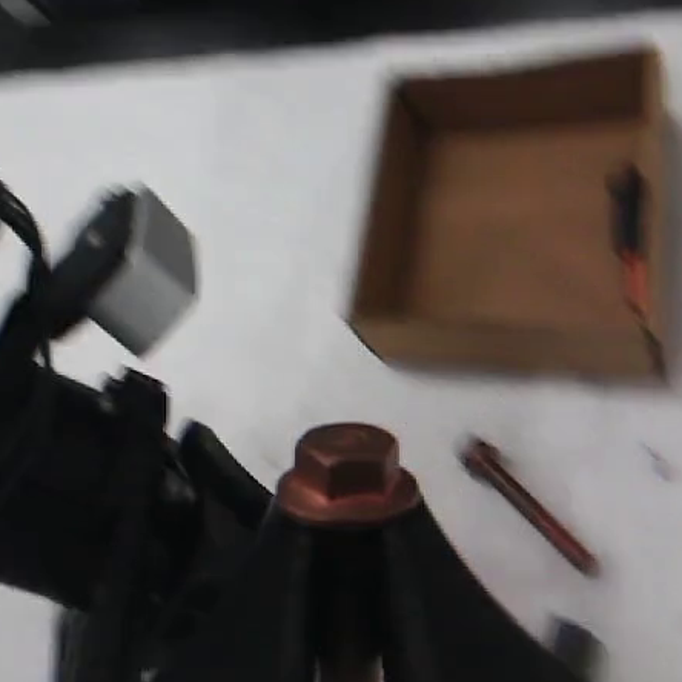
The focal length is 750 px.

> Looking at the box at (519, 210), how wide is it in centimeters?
15.5 centimetres
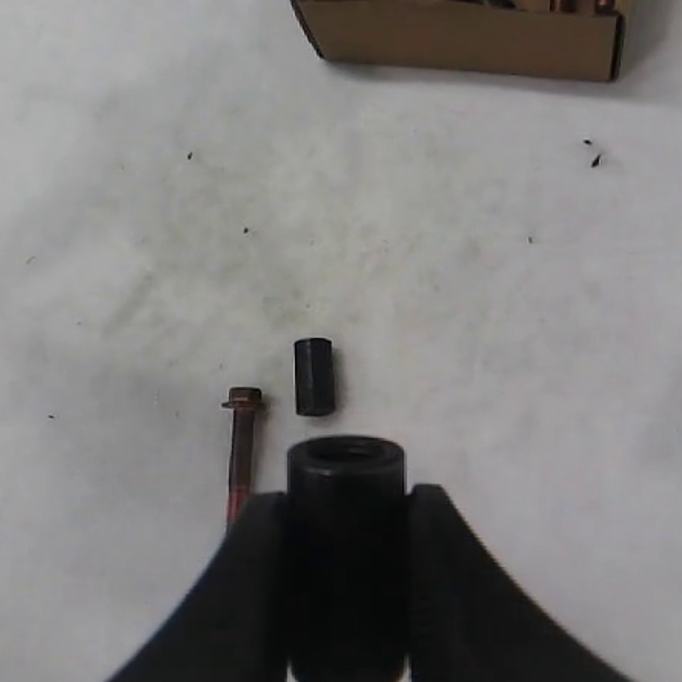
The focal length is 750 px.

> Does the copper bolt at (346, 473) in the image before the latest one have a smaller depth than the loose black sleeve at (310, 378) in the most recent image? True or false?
True
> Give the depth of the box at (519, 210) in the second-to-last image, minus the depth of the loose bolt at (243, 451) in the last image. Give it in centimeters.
8.3 centimetres
